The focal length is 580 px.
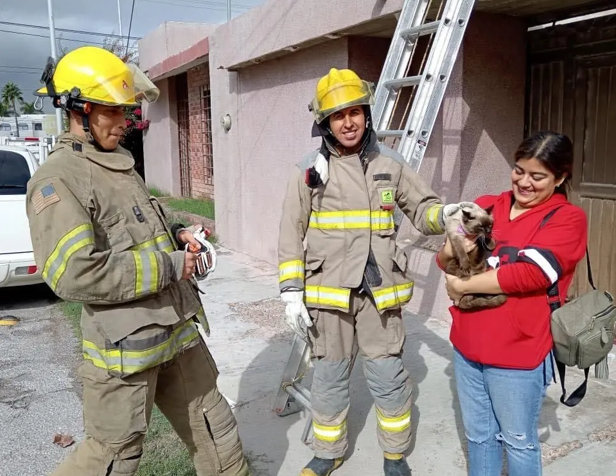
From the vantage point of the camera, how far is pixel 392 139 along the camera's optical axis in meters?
5.31

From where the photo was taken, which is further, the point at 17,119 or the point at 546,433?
the point at 17,119

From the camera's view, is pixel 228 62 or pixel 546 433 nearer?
pixel 546 433

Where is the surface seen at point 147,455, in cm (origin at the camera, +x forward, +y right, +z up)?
(304, -85, -115)

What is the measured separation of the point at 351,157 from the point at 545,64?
2927mm

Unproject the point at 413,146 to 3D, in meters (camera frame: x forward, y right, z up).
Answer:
(3.51, 0.64, 0.56)

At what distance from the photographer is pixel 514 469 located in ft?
6.97

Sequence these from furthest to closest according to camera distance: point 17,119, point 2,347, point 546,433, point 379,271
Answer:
point 17,119 → point 2,347 → point 546,433 → point 379,271

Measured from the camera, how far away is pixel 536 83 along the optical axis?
15.9 feet

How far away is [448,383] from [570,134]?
2.24 m

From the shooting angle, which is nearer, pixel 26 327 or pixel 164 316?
pixel 164 316

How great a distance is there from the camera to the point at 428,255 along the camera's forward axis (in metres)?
4.90

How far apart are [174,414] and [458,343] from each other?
116 cm

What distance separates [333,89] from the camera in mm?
2543

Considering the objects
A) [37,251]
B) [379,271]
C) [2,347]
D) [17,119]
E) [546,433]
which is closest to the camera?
[37,251]

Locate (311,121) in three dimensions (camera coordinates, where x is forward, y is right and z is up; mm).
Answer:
(6303, 35, 1268)

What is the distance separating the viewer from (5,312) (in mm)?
5995

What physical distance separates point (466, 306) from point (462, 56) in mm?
3075

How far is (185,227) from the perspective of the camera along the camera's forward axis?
240 centimetres

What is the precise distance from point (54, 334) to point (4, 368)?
0.80 metres

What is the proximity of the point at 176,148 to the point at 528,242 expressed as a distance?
11644 mm

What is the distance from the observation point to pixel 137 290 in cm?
188

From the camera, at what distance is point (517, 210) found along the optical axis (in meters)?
2.14
